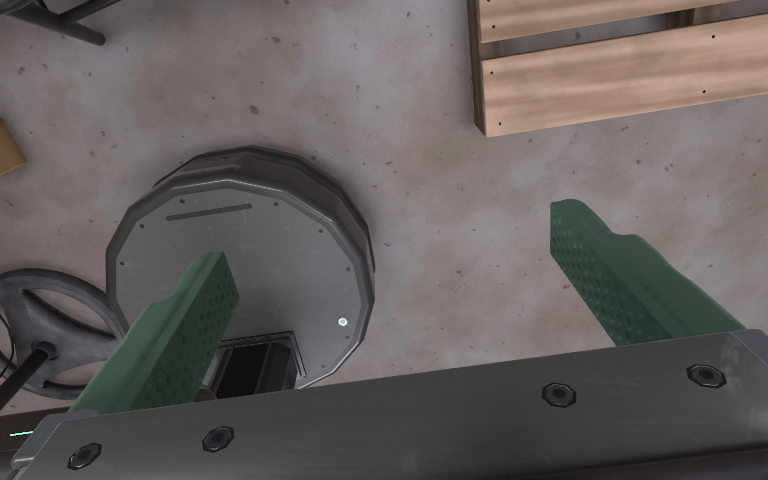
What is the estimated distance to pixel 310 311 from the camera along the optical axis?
39.25 inches

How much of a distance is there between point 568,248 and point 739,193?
4.340 feet

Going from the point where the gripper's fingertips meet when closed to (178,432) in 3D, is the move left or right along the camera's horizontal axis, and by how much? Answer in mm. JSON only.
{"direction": "left", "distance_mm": 33}

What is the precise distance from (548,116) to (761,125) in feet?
1.868

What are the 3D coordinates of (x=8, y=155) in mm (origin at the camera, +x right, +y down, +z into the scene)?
(-828, -186, 1040)

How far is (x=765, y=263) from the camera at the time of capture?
1266 millimetres

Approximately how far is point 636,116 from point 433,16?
518mm

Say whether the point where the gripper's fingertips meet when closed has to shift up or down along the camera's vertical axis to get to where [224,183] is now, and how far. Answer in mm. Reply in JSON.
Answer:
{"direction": "up", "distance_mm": 108}

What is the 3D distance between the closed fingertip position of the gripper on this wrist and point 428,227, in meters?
1.036

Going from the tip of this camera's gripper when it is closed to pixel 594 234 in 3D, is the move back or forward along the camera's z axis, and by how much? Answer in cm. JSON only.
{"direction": "back", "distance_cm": 3.2}

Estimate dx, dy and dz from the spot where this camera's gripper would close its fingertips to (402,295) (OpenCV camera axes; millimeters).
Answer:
(49, 147, 1120)

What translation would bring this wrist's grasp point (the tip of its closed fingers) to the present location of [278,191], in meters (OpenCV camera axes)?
(-0.198, -0.094, 0.712)

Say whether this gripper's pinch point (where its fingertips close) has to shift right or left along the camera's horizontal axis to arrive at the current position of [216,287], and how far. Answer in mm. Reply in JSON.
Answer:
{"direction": "left", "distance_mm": 55}

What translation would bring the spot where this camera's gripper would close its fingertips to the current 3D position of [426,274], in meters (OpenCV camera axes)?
(0.112, 0.088, 1.091)

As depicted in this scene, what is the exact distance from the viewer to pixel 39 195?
112.9 cm

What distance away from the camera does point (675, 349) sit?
0.072 metres

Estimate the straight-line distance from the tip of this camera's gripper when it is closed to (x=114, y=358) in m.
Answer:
0.087

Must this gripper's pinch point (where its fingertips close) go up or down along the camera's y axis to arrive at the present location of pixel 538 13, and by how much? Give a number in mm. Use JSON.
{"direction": "up", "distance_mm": 416}

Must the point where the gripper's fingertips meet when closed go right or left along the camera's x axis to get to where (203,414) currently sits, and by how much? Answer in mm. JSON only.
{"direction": "left", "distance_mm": 30}

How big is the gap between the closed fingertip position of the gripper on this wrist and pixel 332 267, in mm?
795
